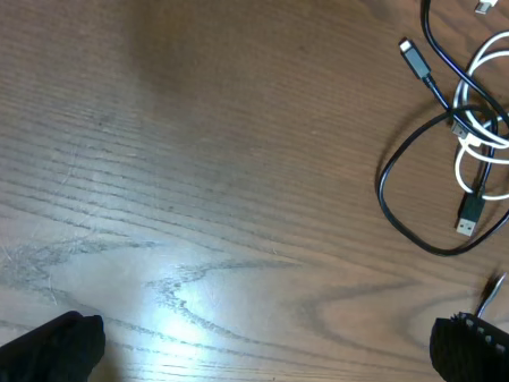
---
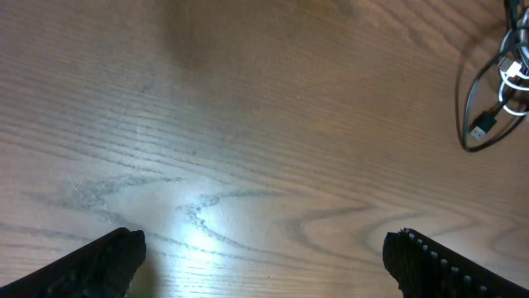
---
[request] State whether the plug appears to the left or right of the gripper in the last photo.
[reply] right
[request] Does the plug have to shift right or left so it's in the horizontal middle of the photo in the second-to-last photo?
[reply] left
